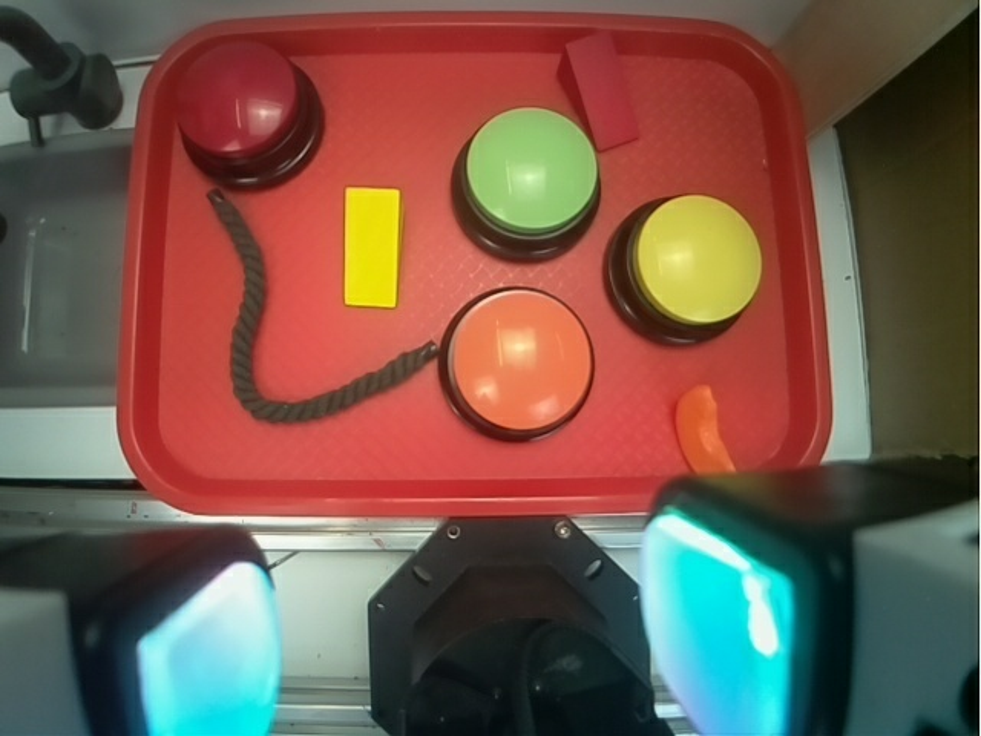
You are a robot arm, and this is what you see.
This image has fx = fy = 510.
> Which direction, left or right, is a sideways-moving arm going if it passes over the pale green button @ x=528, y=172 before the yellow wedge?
Left.
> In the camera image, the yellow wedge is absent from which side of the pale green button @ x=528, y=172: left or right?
Right.
